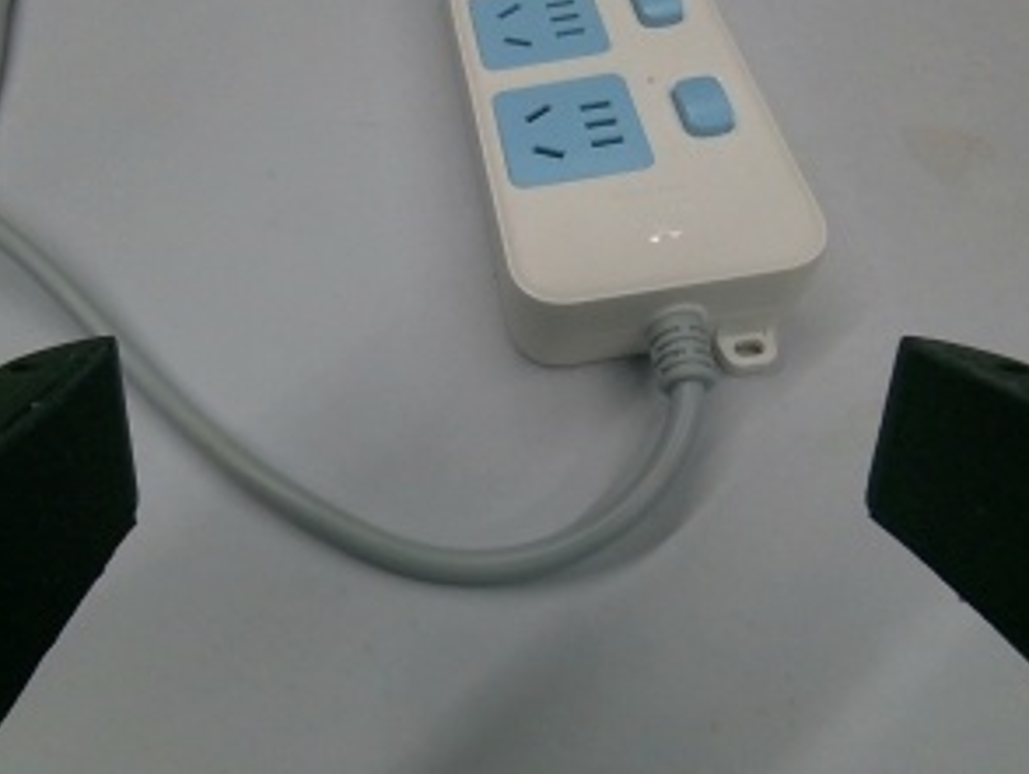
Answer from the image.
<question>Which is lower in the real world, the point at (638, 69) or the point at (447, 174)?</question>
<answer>The point at (447, 174).</answer>
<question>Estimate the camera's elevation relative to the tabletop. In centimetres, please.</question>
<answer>16.5cm.</answer>
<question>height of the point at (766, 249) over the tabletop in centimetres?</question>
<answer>2.8cm.</answer>
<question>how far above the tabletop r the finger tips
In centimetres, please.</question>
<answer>6.3cm.</answer>
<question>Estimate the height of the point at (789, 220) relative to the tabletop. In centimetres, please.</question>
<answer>2.8cm.</answer>
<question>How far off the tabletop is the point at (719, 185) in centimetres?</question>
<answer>2.9cm.</answer>
